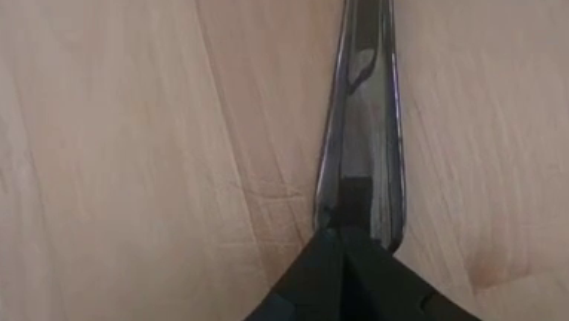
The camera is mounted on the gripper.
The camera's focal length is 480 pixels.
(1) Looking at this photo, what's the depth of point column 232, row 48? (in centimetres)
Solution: 12.2
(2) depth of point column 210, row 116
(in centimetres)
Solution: 11.9
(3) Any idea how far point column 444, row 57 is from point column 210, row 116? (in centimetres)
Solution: 6.0
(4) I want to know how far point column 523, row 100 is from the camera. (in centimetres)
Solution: 11.9
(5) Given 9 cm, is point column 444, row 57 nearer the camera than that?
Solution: No.
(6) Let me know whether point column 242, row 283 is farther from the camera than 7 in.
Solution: No.
